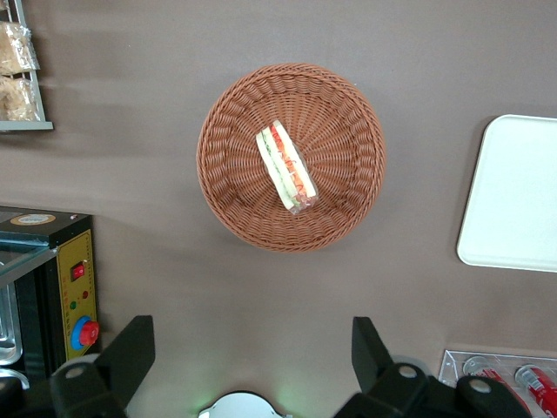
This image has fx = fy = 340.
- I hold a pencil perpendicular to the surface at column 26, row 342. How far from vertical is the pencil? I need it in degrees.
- About 1°.
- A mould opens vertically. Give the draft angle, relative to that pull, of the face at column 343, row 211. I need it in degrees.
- About 35°.
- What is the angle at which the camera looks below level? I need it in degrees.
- About 75°.
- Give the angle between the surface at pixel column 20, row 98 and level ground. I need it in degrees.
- About 7°.
